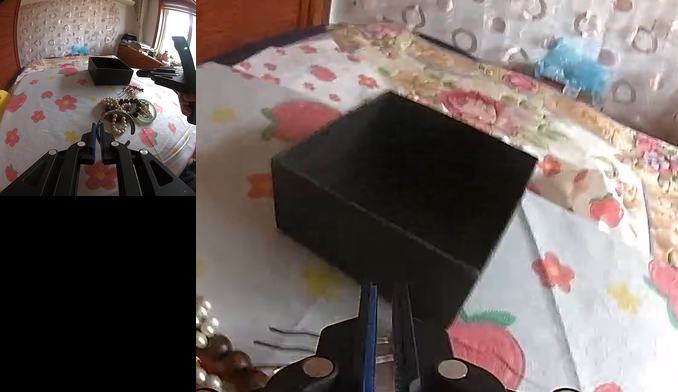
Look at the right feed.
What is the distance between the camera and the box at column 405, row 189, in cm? 27
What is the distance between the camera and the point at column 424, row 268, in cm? 18
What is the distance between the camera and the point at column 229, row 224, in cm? 21
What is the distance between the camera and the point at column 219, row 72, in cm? 36
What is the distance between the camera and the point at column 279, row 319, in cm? 18
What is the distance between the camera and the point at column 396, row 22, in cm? 203
